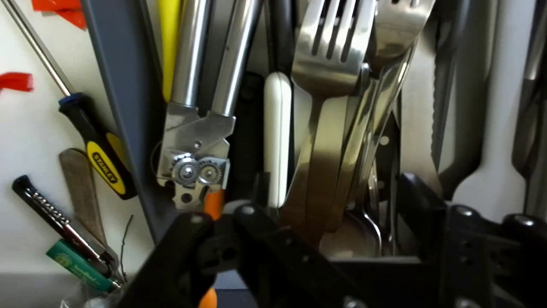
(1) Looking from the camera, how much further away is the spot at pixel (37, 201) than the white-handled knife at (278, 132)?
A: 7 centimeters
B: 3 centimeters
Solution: A
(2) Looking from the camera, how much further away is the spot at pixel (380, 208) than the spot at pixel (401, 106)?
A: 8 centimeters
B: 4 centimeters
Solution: B
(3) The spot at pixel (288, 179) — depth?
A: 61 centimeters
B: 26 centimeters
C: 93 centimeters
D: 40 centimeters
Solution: B
